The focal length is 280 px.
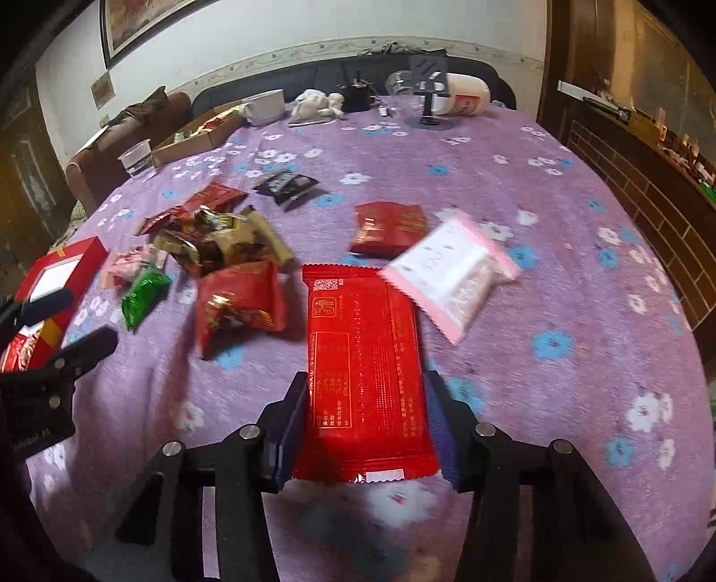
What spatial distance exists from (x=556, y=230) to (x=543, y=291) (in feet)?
0.25

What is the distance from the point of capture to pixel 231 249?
0.15m

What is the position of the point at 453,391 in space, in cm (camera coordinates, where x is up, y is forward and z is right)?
(-3.9, 12.1, 4.2)

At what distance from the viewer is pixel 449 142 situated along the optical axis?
0.998 feet

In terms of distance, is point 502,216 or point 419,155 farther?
point 419,155

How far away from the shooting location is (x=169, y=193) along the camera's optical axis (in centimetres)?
28.9

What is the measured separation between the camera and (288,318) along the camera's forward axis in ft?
0.51

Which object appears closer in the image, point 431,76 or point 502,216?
point 502,216

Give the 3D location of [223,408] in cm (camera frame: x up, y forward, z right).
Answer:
(-5.2, 12.3, -7.3)

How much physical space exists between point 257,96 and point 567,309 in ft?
2.11

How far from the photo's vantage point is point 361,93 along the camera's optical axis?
40.6cm

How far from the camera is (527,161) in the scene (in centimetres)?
26.1

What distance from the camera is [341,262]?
7.06 inches

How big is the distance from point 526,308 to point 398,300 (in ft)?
0.26

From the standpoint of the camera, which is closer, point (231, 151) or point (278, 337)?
point (278, 337)

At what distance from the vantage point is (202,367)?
5.39 inches

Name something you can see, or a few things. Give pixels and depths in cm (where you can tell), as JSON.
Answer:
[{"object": "purple flowered tablecloth", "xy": [560, 215], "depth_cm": 19.3}, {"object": "pink-and-white packet", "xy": [452, 273], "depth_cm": 14.5}, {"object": "plastic cup", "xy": [137, 159]}, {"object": "white bowl", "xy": [266, 108], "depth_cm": 40.8}, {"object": "long red packet", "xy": [363, 367], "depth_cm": 12.1}, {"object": "black stand", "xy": [430, 94], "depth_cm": 32.9}]

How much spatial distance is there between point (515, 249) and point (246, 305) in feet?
0.59
